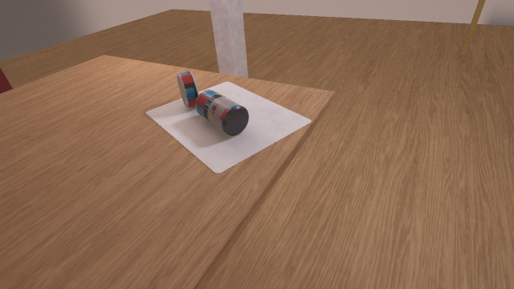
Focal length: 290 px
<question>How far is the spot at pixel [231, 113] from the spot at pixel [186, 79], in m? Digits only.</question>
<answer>0.180</answer>
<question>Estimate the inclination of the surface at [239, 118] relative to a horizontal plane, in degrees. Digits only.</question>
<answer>90</answer>
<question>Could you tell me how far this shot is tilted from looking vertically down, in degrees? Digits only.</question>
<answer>55</answer>
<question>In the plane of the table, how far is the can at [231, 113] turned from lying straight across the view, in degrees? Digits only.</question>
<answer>50</answer>
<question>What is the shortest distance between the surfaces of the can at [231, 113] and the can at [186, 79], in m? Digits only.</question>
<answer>0.034</answer>
